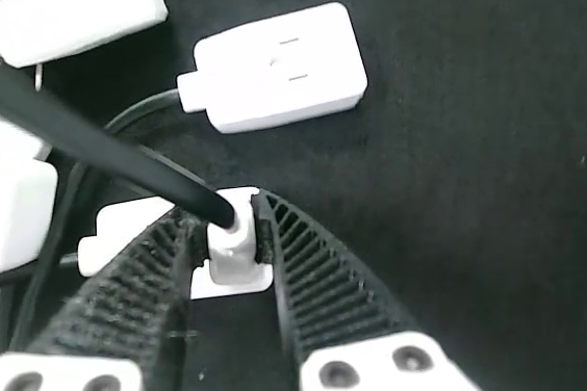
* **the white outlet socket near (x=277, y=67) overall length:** 6 cm
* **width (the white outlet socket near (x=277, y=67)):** 3 cm
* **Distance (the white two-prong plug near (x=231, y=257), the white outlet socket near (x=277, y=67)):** 6 cm
